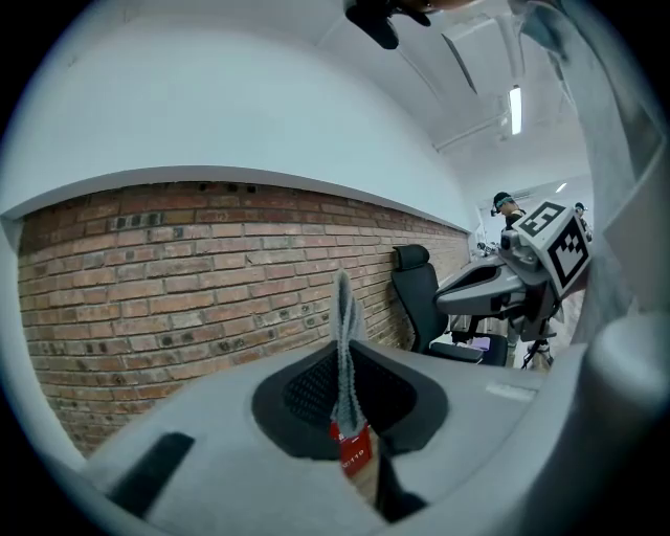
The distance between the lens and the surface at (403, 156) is 115.8 cm.
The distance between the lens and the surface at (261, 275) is 56.5 cm.
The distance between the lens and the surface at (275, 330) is 57.2 cm.
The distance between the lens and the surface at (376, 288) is 94.1 cm.
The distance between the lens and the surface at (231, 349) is 46.5 cm.
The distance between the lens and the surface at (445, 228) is 198.8 cm.
